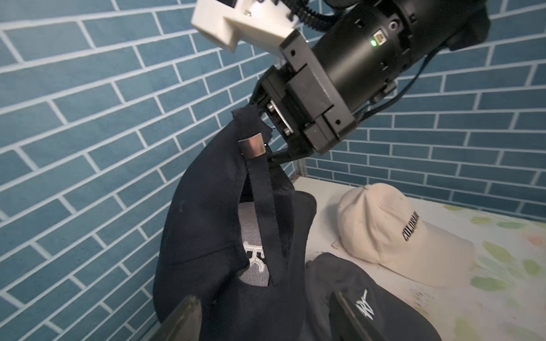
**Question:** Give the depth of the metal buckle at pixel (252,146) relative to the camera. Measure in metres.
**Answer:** 0.149

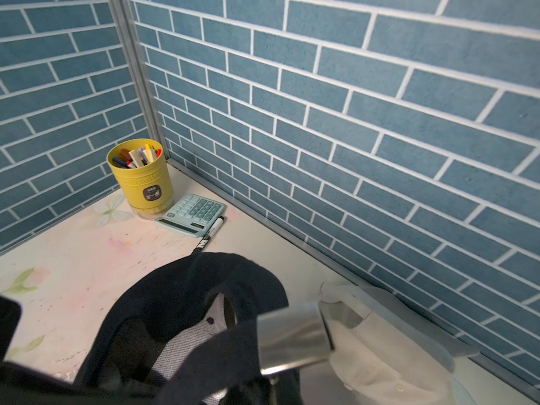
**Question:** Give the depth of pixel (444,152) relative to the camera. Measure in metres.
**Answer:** 0.325

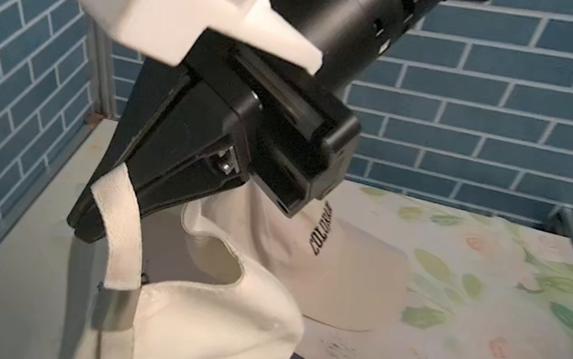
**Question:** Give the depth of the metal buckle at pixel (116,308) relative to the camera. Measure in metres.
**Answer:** 0.169

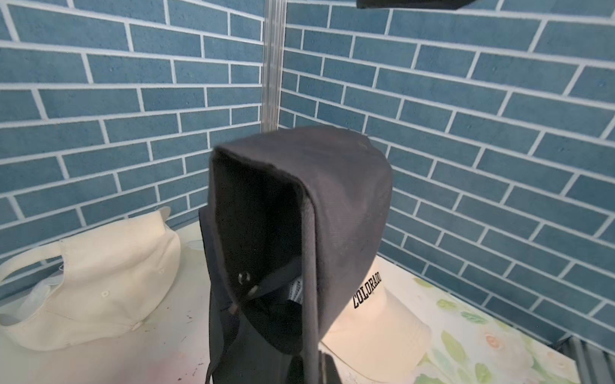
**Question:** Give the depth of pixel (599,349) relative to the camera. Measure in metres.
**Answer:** 0.418

